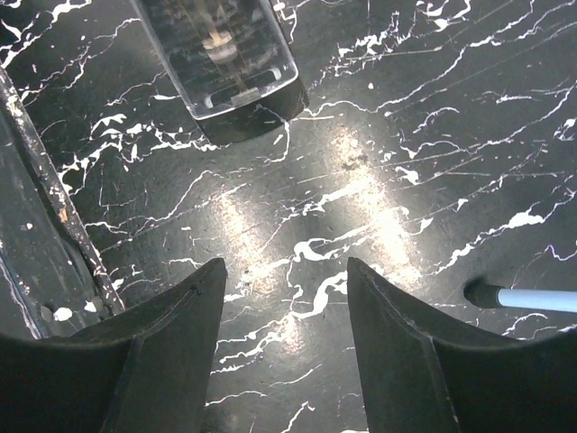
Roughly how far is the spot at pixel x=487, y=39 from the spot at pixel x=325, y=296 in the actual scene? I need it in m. 0.25 m
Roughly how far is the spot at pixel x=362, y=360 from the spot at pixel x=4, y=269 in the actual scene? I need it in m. 0.37 m
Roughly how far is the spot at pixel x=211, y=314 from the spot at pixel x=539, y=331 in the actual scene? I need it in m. 0.31 m
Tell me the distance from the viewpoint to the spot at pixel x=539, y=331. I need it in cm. 30 cm
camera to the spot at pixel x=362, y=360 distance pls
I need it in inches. 5 in
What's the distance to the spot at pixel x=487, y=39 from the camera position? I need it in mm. 283 mm
